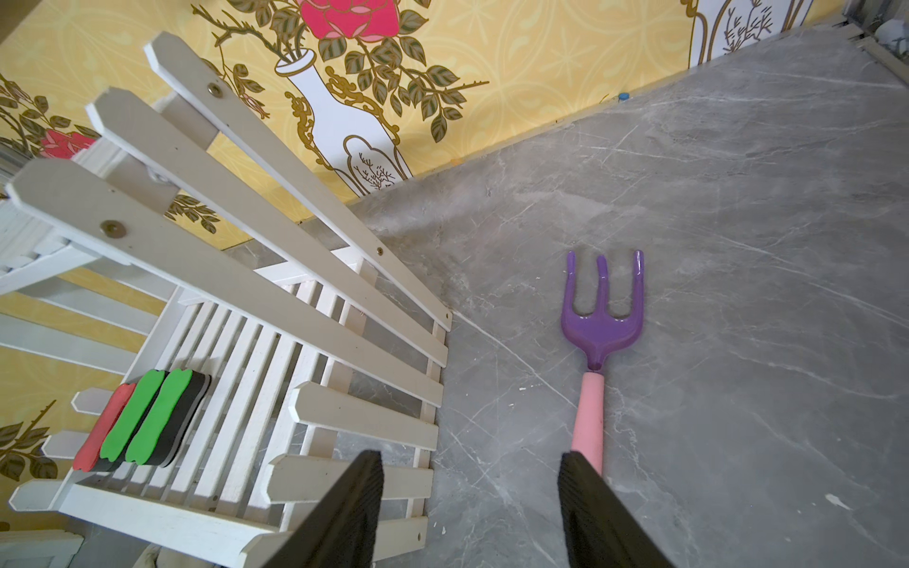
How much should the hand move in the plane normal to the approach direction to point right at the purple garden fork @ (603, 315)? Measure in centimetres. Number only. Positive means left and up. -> -12.9, -7.0
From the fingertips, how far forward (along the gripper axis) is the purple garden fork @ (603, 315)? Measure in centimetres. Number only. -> 19.8
